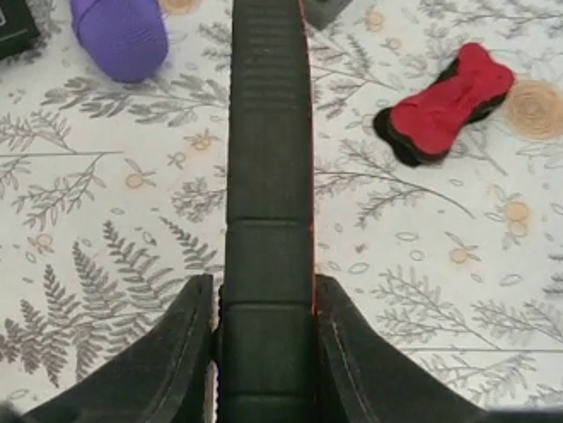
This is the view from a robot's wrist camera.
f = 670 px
Query: How much more distant than the black-and-red cutter at (270, 132) is the spot at (137, 111), in centimetres? Format: JSON
Result: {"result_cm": 24.6}
Query: Depth estimate for the spot at (342, 36), please. Report lengths in centimetres. Format: JSON
Result: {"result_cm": 39.7}
Query: Compute the norm of the vector from the spot at (253, 197) to the black-and-red cutter at (270, 132). Report lengths in centimetres. Format: JSON
Result: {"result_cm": 1.4}
Query: Guess how far the spot at (150, 393) is from the lens. Report lengths in centimetres. Format: JSON
Result: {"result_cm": 8.4}
Query: Which is closer to where the photo was taken from, the spot at (57, 94) or the spot at (362, 338)? Format: JSON
Result: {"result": "spot at (362, 338)"}
Query: Find the depth of the spot at (253, 197). Report lengths in centimetres. Format: JSON
Result: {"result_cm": 12.4}
Query: How far away does the spot at (183, 12) sit from the point where this was shot, in centimetres? Format: JSON
Result: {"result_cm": 39.8}
